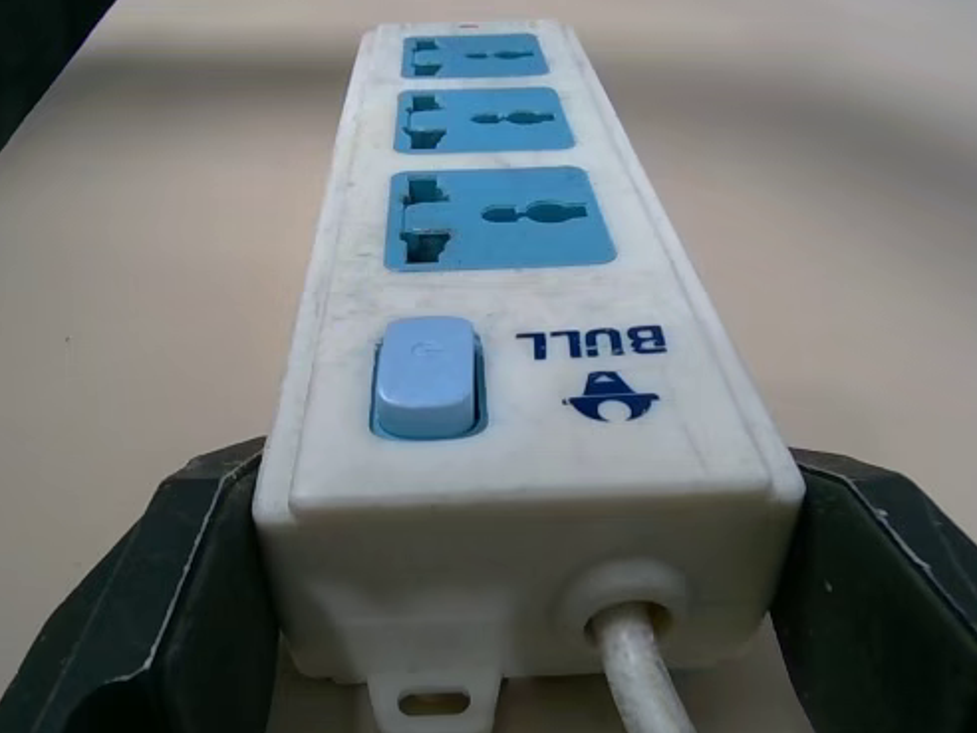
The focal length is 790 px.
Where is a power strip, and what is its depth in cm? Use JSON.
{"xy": [527, 441], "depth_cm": 8.1}
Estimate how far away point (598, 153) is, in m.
0.14
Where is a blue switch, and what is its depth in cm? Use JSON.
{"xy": [425, 366], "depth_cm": 8.6}
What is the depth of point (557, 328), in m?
0.10
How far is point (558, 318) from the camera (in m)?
0.10
